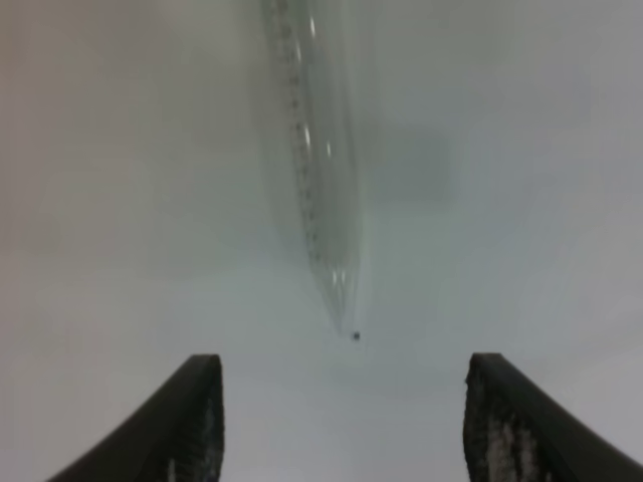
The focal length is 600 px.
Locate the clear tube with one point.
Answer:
(314, 171)

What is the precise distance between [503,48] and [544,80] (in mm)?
15

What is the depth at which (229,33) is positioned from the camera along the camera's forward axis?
0.185 m

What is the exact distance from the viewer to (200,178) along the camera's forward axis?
19.4 centimetres

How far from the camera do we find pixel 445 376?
0.201m

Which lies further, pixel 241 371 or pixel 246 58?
pixel 241 371

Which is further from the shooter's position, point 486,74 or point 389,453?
point 389,453

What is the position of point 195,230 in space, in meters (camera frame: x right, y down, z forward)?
(-0.040, -0.005, 0.198)

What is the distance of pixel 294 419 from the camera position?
209 millimetres

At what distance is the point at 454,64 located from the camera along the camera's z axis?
182 mm

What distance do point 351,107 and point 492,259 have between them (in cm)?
6.5

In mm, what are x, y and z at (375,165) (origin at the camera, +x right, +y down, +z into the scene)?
(17, -25, 189)

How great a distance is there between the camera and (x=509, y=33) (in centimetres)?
17.9

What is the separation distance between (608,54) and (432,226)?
7.1 cm

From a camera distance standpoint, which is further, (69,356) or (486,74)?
(69,356)

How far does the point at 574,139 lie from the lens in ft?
0.602

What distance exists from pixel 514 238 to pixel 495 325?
29mm

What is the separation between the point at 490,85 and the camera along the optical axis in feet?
0.597
